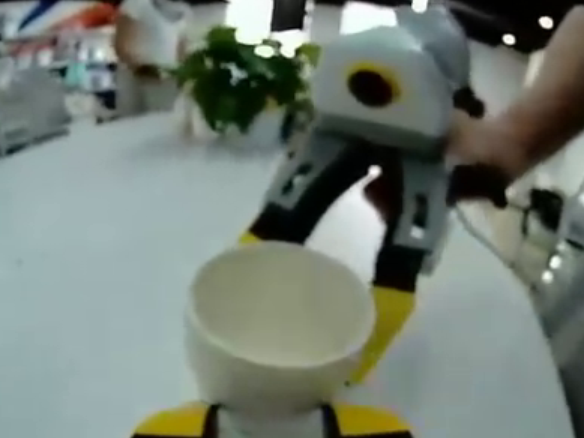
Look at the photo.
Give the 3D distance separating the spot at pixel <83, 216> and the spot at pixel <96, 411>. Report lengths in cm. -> 30.3 centimeters
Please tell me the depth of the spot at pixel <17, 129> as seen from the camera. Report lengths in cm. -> 164.7 centimeters from the camera.
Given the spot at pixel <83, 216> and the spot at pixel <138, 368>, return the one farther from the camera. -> I'd go with the spot at pixel <83, 216>.
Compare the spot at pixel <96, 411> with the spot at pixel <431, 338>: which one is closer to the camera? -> That's the spot at pixel <96, 411>.
